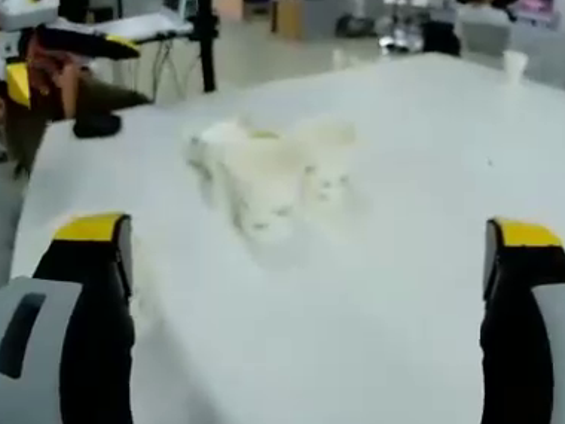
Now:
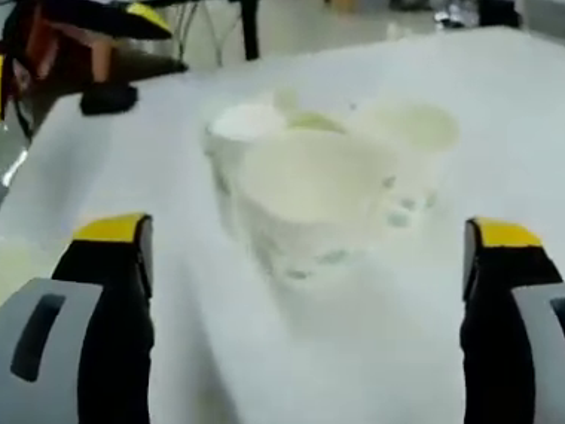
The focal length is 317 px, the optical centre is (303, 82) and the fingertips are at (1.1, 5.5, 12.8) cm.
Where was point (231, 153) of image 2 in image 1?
[210, 166]
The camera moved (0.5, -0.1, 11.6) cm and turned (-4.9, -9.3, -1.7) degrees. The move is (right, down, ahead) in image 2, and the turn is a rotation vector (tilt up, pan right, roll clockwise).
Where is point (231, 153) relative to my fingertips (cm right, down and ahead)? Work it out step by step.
In image 1: (210, 166)
Lens distortion: too large to triangulate
Depth ~ 19.0 cm
Right of the camera ~ -4.5 cm
Down from the camera ~ 4.4 cm
Offset = (right, down, depth) - fingertips = (-4.5, 4.4, 19.0) - (1.1, 5.5, 12.8) = (-5.6, -1.1, 6.2) cm
Would the fingertips close on that exact spot? no
